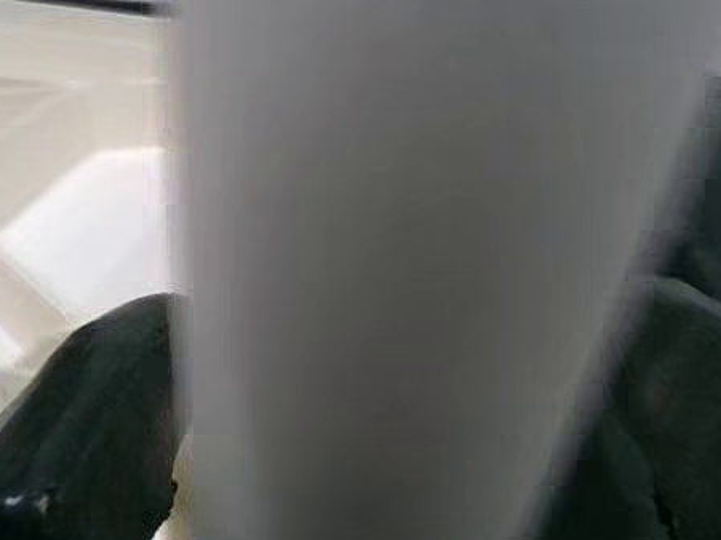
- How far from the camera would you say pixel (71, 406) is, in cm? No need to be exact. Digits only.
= 6
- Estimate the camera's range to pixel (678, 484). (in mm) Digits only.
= 75
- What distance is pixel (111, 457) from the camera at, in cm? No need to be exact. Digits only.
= 6
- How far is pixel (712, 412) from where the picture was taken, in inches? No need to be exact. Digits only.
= 3
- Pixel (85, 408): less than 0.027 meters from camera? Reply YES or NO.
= NO
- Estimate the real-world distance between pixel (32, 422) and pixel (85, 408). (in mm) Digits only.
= 5
